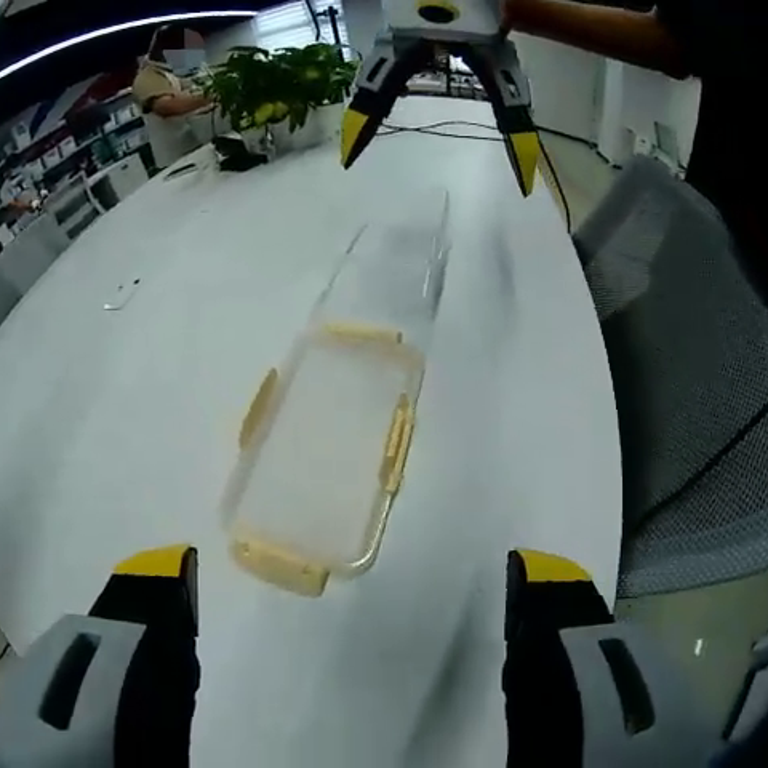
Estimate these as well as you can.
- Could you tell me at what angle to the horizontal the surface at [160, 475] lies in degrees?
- ~0 degrees
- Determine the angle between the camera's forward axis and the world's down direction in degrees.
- ~35 degrees
